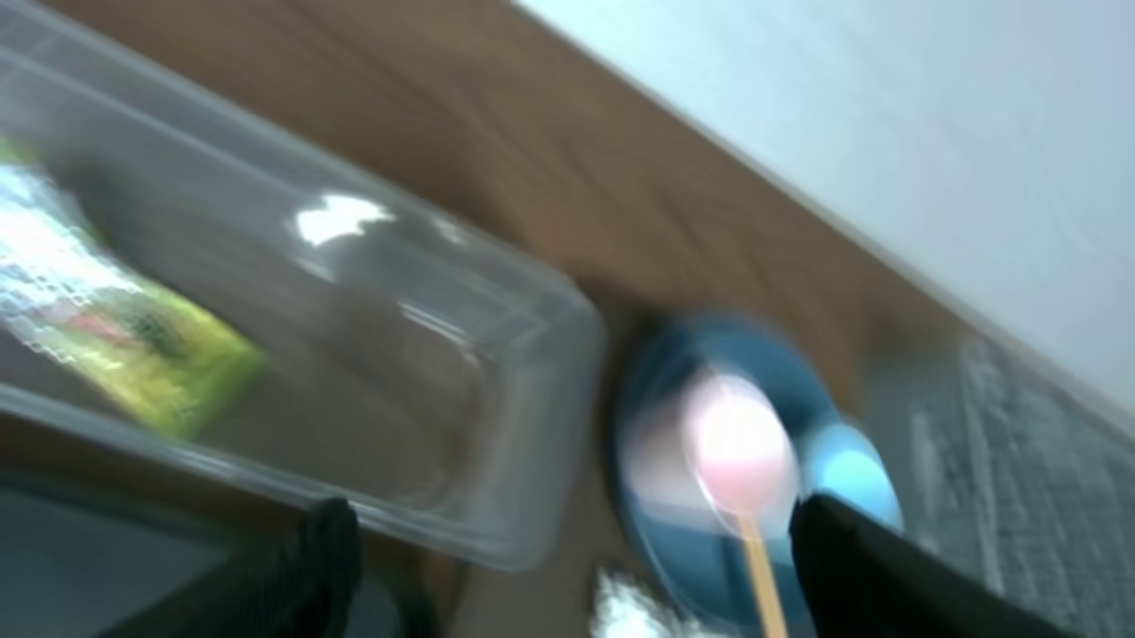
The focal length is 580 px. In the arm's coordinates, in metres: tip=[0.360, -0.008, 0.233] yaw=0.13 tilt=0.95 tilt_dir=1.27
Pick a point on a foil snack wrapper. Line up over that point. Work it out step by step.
Foil snack wrapper: at (93, 316)
Going straight down, the gripper lands at: (328, 535)
Error right in the image ≈ -0.115 m
Error up in the image ≈ 0.088 m
Image right, in the arm's axes = (cos(yaw), sin(yaw)) = (cos(0.13), sin(0.13)) = (0.992, 0.130)
Image up, in the arm's axes = (-sin(yaw), cos(yaw)) = (-0.130, 0.992)
Move = error right * image right + error up * image up = -0.115 * (0.992, 0.130) + 0.088 * (-0.130, 0.992) = (-0.126, 0.072) m
New position = tip + move = (0.360, -0.008) + (-0.126, 0.072) = (0.234, 0.064) m
Length of the move = sqrt((-0.126)^2 + 0.072^2) = 0.145 m
Already lined up (within 0.02 m)? 0.145 >= 0.02, so no
